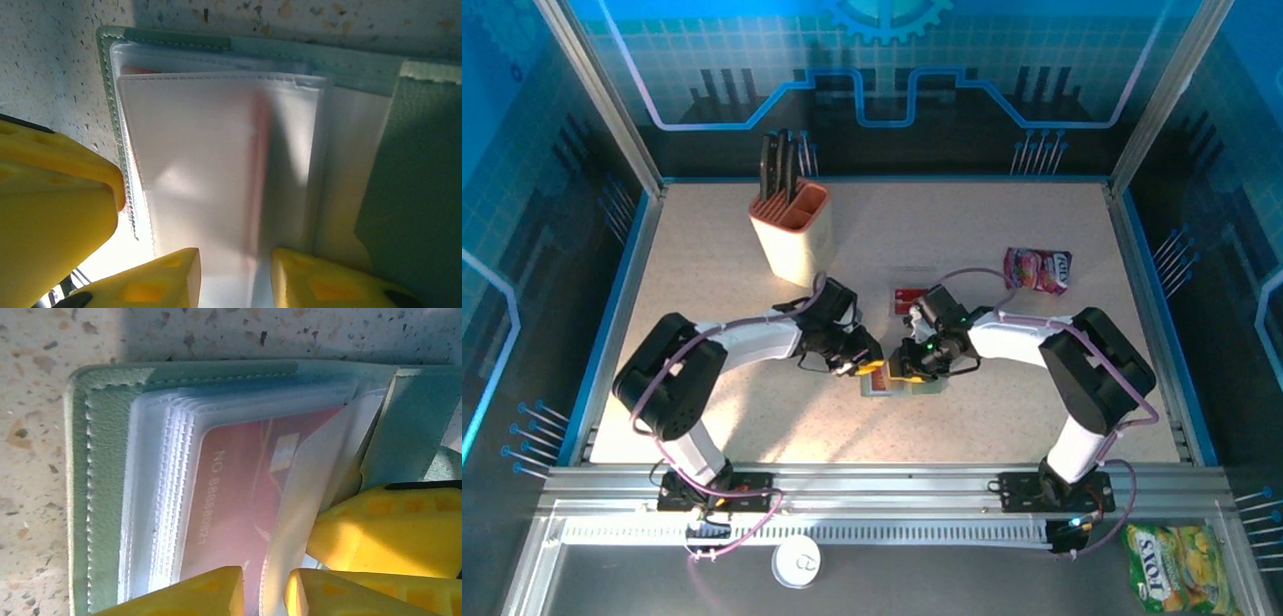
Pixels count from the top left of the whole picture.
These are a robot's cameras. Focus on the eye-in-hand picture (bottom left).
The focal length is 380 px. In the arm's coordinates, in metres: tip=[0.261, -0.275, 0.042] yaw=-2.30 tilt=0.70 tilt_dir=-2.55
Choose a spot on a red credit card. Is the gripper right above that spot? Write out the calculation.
Red credit card: pixel (245, 498)
Spot straight below the gripper: (227, 542)
Gap right in the image ~ 0.006 m
Gap up in the image ~ 0.014 m
Image right, in the arm's axes = (cos(yaw), sin(yaw)) = (cos(-2.30), sin(-2.30)) = (-0.666, -0.746)
Image up, in the arm's axes = (-sin(yaw), cos(yaw)) = (0.746, -0.666)
Move = gap right * image right + gap up * image up = 0.006 * (-0.666, -0.746) + 0.014 * (0.746, -0.666) = (0.006, -0.014) m
Target = tip + move = (0.261, -0.275) + (0.006, -0.014) = (0.267, -0.289) m
Length of the move = sqrt(0.006**2 + (-0.014)**2) = 0.015 m
Lined up (within 0.02 m)? 0.015 < 0.02, so yes
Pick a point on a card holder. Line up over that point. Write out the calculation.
Card holder: pixel (99, 488)
Spot straight below the gripper: (227, 542)
Gap right in the image ~ -0.025 m
Gap up in the image ~ 0.030 m
Image right, in the arm's axes = (cos(yaw), sin(yaw)) = (cos(-2.30), sin(-2.30)) = (-0.666, -0.746)
Image up, in the arm's axes = (-sin(yaw), cos(yaw)) = (0.746, -0.666)
Move = gap right * image right + gap up * image up = -0.025 * (-0.666, -0.746) + 0.030 * (0.746, -0.666) = (0.039, -0.001) m
Target = tip + move = (0.261, -0.275) + (0.039, -0.001) = (0.300, -0.276) m
Length of the move = sqrt(0.039**2 + (-0.001)**2) = 0.039 m
Already lined up (within 0.02 m)? 0.039 >= 0.02, so no
